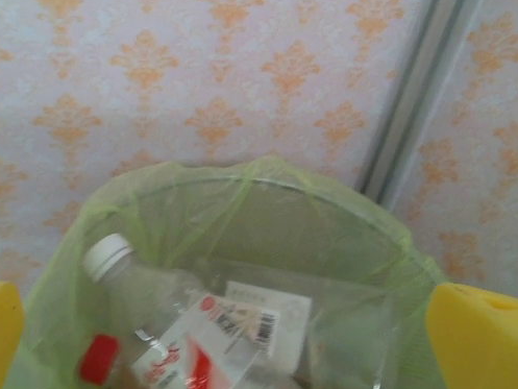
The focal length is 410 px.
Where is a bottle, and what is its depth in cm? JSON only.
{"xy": [186, 350], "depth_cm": 22.8}
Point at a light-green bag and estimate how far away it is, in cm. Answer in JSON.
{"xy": [265, 212], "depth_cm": 37.4}
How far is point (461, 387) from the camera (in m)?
0.082
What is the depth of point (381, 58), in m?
0.419
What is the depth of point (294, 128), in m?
0.445
